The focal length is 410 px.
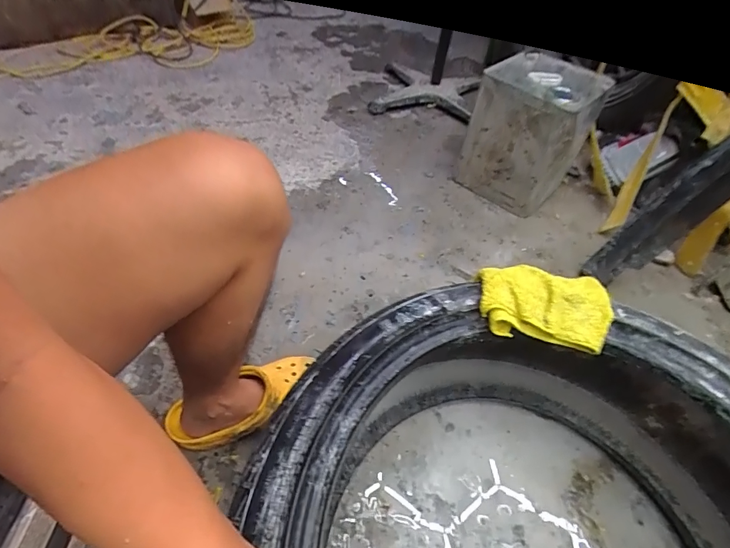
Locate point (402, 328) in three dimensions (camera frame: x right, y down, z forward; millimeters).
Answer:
(46, 66, 495)

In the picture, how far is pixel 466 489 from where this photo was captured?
23.90 inches

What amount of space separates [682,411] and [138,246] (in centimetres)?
74.6

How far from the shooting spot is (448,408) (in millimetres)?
694

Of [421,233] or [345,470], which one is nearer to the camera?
[345,470]

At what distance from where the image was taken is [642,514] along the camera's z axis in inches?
23.81

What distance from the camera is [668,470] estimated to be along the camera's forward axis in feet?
2.084

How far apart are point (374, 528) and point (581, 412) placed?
15.44 inches

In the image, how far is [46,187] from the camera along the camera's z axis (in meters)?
0.276

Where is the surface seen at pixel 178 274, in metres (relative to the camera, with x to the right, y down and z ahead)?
(-0.140, 0.000, 0.304)

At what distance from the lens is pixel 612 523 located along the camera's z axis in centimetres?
59.5

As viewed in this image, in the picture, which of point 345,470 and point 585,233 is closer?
point 345,470

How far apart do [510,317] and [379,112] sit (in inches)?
42.93

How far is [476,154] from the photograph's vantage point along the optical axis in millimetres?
1070

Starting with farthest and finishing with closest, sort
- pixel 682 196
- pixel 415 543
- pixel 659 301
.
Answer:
pixel 659 301 → pixel 682 196 → pixel 415 543

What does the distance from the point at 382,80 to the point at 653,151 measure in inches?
35.84

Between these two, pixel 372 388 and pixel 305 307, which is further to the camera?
pixel 305 307

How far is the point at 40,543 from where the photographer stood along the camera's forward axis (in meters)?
0.412

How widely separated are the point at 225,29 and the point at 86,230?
167.2cm

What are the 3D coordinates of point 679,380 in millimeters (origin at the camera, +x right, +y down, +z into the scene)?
(387, 130, 498)

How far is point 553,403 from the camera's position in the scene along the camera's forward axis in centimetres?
67.4

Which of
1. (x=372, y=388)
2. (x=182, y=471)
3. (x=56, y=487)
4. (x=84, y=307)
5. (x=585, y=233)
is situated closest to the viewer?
(x=56, y=487)

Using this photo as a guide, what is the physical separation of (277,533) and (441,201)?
88.9cm
